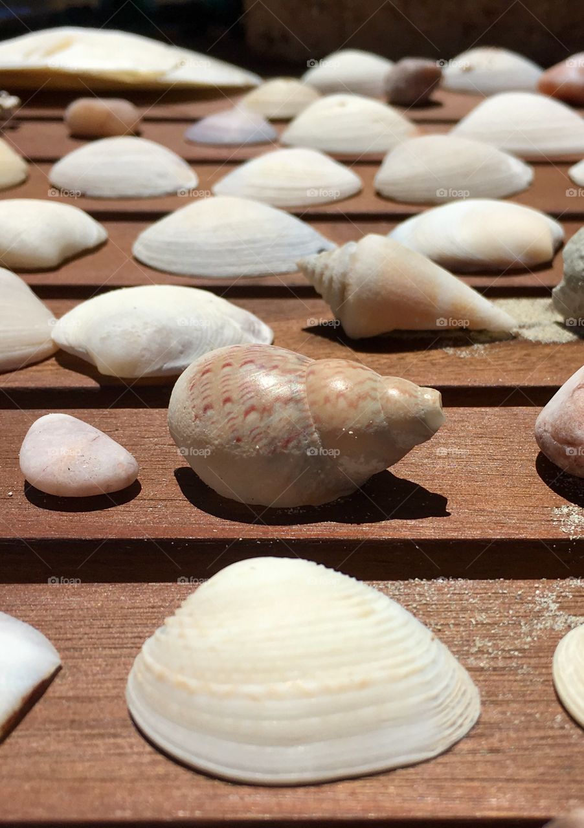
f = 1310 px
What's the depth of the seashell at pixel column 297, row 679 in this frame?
It's 16.1 cm away.
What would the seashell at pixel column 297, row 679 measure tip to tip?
4.3 cm, roughly.
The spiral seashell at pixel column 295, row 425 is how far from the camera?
Around 19.3 cm.
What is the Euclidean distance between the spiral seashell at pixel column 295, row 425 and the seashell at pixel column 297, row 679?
Best guess: 4.5 cm.
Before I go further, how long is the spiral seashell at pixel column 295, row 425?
It comes to about 4.0 cm.
